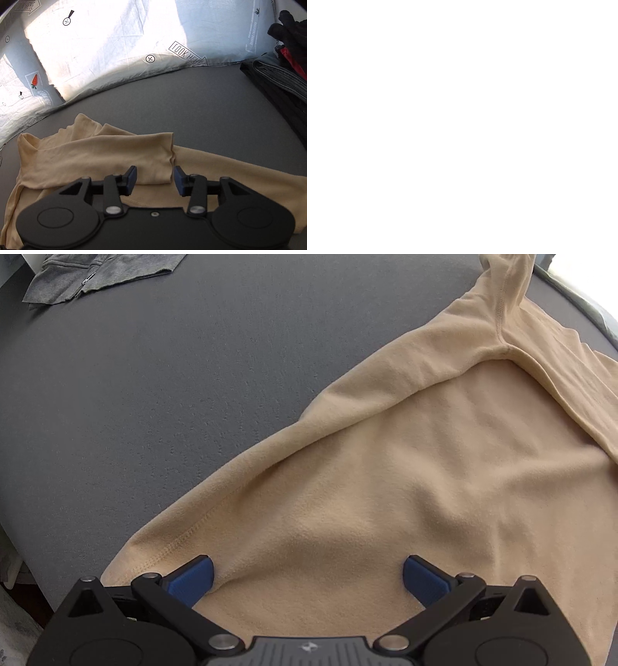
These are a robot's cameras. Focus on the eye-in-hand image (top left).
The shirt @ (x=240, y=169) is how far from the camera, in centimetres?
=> Roughly 16.6 cm from the viewpoint.
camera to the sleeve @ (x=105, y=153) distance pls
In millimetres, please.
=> I'd estimate 237 mm.
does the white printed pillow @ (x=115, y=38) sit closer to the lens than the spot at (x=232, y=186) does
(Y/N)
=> N
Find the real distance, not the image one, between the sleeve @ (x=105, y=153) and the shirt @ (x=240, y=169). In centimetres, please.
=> Approximately 21.4 cm.
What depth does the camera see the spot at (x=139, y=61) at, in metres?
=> Approximately 0.431 m.
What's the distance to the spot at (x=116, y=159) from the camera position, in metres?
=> I'd say 0.216 m.
